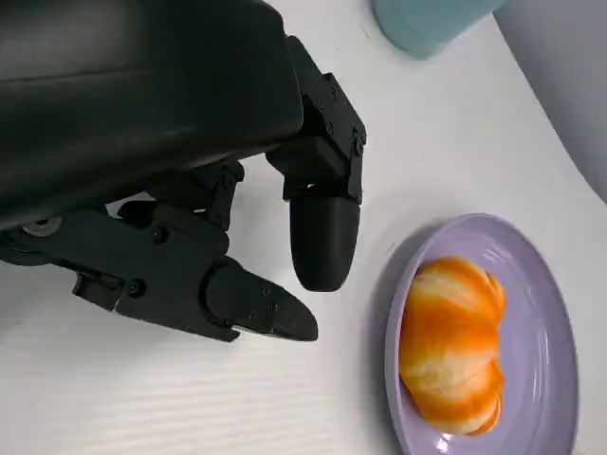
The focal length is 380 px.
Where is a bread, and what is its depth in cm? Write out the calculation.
Location: (451, 374)
Edge pixels: (450, 432), (454, 258)
Size in the image = √((454 − 450)² + (432 − 258)²) = 174 px
True size ≈ 9.9 cm
Distance = focal length × true size / size in the image = 380 × 9.9 / 174 = 21.6 cm
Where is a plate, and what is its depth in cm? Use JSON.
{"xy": [538, 422], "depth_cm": 27.8}
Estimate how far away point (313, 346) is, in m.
0.204
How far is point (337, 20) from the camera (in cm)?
25.8
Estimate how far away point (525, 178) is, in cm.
35.0
